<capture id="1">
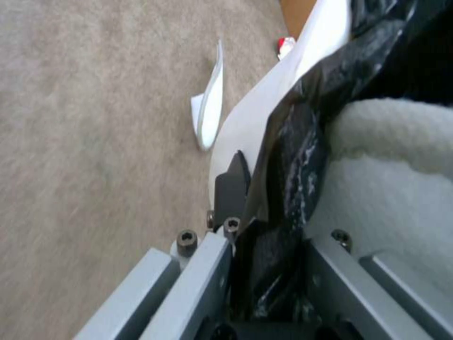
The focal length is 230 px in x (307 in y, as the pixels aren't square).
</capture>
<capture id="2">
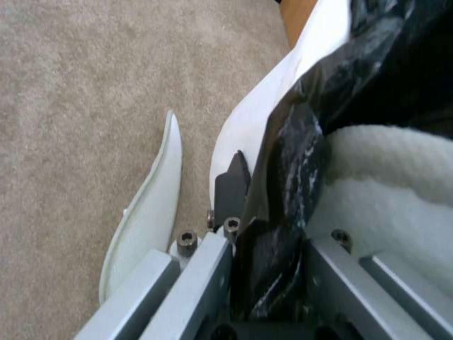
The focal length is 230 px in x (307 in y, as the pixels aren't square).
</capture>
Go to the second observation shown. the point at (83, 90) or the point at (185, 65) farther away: The point at (185, 65)
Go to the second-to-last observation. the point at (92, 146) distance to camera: 38.9 cm
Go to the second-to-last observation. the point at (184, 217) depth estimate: 43.1 cm
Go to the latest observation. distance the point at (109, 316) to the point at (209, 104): 49.6 cm
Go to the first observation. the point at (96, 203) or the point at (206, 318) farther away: The point at (96, 203)
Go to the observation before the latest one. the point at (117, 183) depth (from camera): 38.8 cm
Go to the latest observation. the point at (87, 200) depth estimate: 34.7 cm
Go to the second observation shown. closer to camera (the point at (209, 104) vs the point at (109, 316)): The point at (109, 316)
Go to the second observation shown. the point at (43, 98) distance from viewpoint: 37.7 cm
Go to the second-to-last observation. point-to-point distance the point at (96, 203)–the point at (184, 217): 14.7 cm
